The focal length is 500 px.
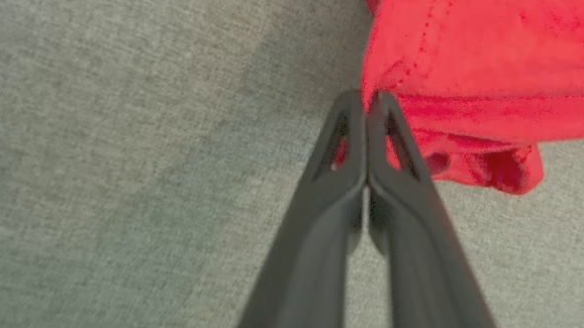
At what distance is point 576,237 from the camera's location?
21.2 centimetres

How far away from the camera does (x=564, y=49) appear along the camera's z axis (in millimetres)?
151

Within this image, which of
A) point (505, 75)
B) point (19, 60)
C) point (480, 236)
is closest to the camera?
point (19, 60)

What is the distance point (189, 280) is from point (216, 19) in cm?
7.3

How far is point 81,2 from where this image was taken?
119 mm

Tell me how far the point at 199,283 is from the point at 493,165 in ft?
0.336

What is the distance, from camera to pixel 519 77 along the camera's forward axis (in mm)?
139

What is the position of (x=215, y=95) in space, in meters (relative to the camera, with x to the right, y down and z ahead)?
(-0.021, -0.019, 0.137)

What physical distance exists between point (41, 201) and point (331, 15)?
91mm

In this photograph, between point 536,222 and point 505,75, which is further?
point 536,222

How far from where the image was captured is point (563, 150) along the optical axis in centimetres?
19.7

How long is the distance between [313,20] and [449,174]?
7.0 centimetres

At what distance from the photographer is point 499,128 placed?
0.144m

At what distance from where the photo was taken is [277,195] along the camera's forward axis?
0.496 ft

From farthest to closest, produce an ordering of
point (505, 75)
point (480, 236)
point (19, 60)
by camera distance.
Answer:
point (480, 236), point (505, 75), point (19, 60)

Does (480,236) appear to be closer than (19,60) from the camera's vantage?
No

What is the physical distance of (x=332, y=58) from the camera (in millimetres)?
148

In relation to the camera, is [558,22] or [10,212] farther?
[558,22]

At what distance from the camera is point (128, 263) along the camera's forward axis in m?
0.141

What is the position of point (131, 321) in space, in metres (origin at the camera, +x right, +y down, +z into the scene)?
(-0.042, 0.041, 0.145)

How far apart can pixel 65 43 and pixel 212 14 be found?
0.119ft

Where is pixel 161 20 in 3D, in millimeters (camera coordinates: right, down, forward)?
(-34, -37, 127)
